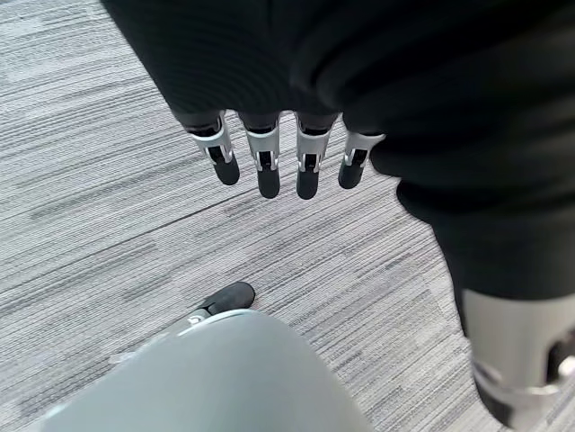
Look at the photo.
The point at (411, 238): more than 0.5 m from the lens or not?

Yes.

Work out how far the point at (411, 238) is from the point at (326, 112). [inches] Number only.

26.4

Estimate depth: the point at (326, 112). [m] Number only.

0.093

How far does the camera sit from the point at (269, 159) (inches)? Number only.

6.7

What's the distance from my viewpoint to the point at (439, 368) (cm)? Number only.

65.3

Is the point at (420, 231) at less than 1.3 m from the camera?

Yes.

